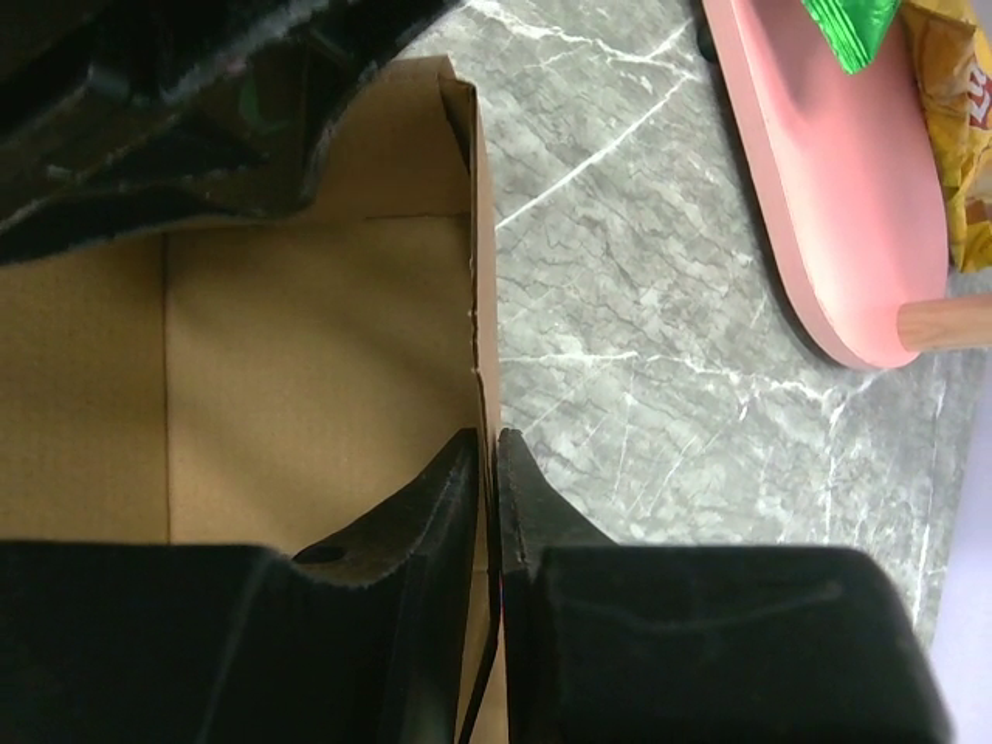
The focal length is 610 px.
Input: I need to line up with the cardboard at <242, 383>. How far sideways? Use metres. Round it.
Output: left 0.07 m
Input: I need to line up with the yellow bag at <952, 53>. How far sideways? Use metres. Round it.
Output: right 0.27 m
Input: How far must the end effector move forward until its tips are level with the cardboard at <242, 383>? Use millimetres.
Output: 29 mm
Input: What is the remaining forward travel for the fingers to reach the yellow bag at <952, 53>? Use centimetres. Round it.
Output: 30 cm
